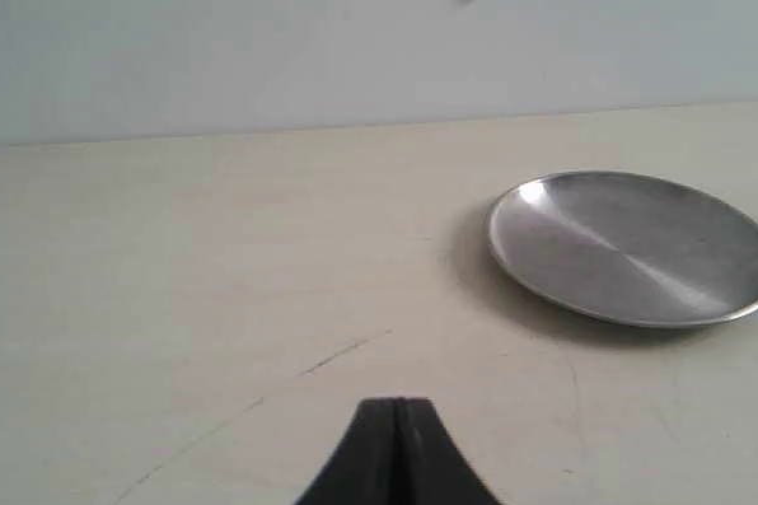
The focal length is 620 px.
gripper approach distance the plate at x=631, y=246: 345 mm.
lateral correction for the plate: Right.
